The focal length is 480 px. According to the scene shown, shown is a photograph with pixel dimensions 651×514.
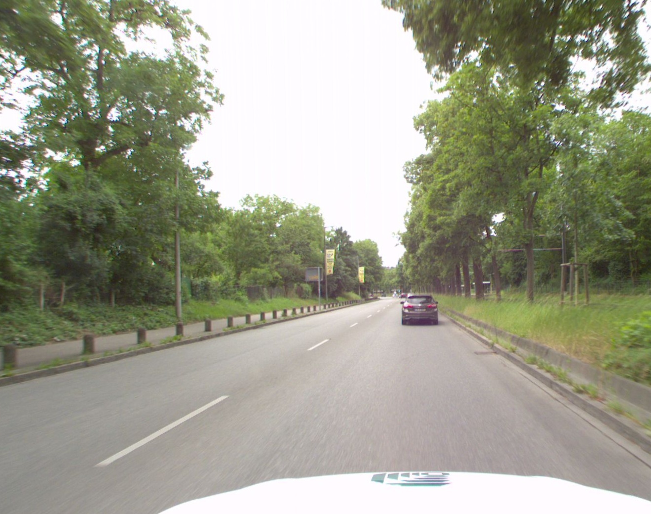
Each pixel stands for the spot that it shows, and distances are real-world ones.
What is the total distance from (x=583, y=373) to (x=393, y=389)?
9.59 feet

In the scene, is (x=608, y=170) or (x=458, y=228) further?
(x=458, y=228)

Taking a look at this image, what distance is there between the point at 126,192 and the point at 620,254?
3674 cm

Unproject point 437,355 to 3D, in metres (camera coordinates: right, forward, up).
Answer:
(2.76, 11.19, -2.35)

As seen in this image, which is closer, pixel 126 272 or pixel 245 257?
pixel 126 272

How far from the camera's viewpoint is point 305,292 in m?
60.7

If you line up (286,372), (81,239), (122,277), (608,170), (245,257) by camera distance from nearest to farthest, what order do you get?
(286,372) → (608,170) → (81,239) → (122,277) → (245,257)

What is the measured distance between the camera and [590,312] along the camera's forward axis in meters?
8.36

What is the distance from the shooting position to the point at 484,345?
13.0 m

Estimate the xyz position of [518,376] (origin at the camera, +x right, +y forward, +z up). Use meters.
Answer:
(3.46, 8.01, -2.10)

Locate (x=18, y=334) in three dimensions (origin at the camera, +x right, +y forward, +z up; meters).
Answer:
(-9.39, 16.73, -2.46)

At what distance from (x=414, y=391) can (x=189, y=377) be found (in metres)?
4.48

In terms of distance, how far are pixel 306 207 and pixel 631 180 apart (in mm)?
47463

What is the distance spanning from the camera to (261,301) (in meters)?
43.6

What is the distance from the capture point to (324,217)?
79011 millimetres

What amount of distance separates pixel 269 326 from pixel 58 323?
9.26 m

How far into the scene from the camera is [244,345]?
611 inches

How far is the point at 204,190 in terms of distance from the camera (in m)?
30.0

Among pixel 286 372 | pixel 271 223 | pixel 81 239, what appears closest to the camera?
pixel 286 372

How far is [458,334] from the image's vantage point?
16.7 metres

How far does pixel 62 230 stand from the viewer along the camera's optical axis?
2148 cm

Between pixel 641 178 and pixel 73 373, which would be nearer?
pixel 73 373

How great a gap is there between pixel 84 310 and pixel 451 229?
58.6 feet
